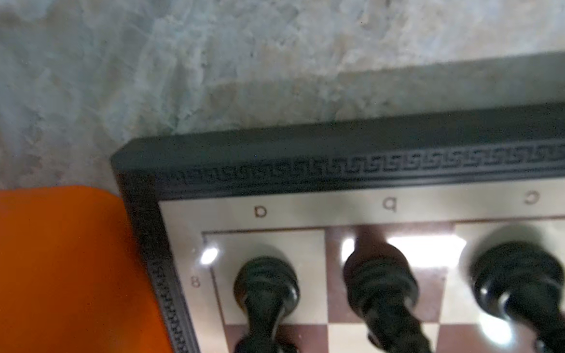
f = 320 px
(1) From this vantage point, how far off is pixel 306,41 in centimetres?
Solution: About 8.0 centimetres.
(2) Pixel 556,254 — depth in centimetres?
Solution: About 8.0 centimetres.
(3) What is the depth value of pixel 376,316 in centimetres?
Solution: About 7.4 centimetres.
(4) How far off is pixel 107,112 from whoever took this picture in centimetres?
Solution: About 9.0 centimetres.
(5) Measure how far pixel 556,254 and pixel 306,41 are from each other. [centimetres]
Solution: About 7.7 centimetres.
